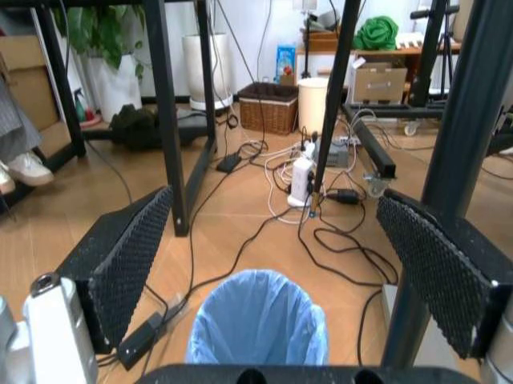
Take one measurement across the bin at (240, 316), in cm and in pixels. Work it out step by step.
True size ≈ 23.0 cm
Endpoints: (195, 316), (324, 317)
Apparent size = √((324 - 195)² + (317 - 316)²) = 129 px
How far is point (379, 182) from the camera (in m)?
1.184
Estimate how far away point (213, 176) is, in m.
1.439
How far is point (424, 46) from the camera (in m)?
1.652
